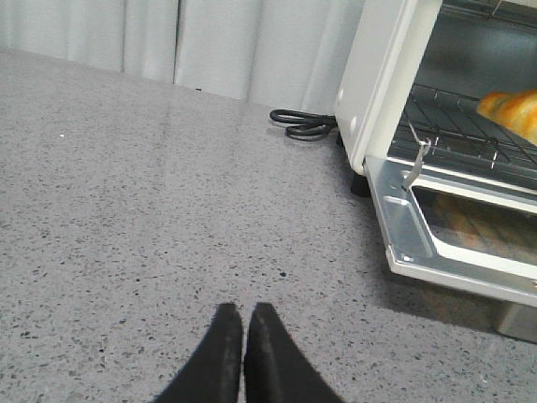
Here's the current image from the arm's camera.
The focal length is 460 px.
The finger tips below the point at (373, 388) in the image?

no

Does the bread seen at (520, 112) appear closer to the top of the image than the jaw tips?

yes

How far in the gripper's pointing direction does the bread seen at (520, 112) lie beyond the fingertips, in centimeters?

28.7 centimeters

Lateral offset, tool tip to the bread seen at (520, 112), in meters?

0.230 meters to the right

